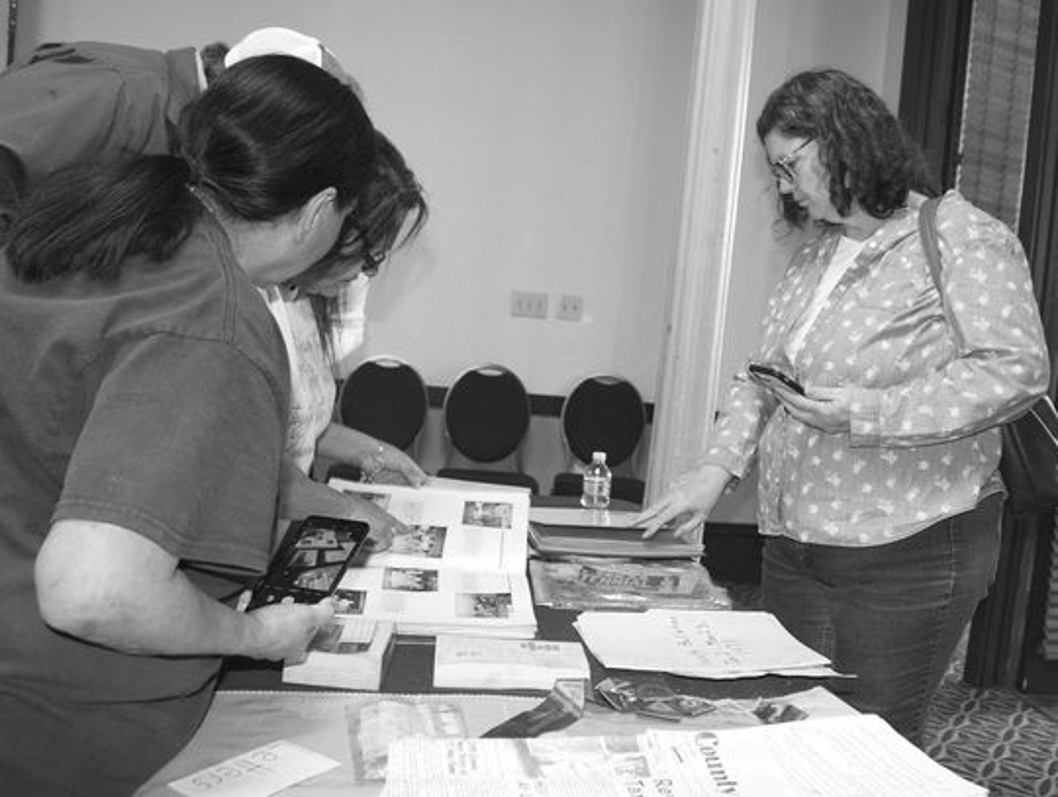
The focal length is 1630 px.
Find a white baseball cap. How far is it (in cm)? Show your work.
Position in the image: (290, 47)
Endpoints: (240, 40), (359, 87)
Size in the image = √((359 − 240)² + (87 − 40)²) = 128 px
Actual size ≈ 18.2 cm
Depth = focal length × actual size ÷ size in the image = 1630 × 18.2 ÷ 128 = 231.8 cm
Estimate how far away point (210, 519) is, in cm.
156.5
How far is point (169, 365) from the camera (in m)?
1.54
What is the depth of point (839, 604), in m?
2.45
